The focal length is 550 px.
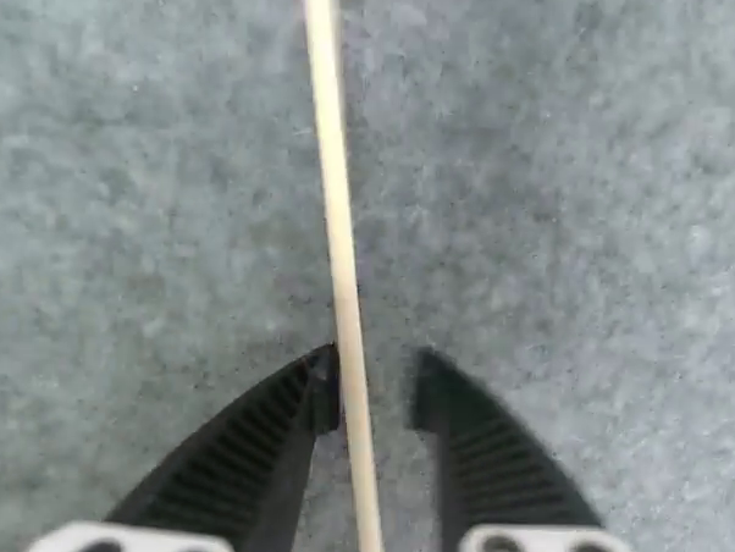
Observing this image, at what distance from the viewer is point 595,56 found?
0.149 meters

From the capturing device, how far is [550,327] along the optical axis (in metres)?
0.156

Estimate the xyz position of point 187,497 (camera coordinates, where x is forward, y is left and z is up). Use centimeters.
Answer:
(8.4, 2.7, -3.3)

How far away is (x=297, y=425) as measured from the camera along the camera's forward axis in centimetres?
10.3

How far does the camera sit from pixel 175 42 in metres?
0.125

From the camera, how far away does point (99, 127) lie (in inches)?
4.87

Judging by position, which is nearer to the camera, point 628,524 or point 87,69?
point 87,69

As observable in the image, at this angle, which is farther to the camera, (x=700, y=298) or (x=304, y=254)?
(x=700, y=298)

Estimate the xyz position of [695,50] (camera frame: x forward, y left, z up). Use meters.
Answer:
(0.156, -0.094, 0.065)

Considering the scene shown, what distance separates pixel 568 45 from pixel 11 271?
5.79 inches

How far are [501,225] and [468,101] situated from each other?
1.32 inches

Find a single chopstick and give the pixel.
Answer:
(331, 167)

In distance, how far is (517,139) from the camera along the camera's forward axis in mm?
147

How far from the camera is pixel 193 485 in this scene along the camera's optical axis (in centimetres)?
8.7

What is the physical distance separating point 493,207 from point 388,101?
0.039m

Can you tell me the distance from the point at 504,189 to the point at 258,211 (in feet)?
0.215

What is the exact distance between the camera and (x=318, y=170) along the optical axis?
0.135m

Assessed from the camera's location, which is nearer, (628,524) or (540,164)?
(540,164)
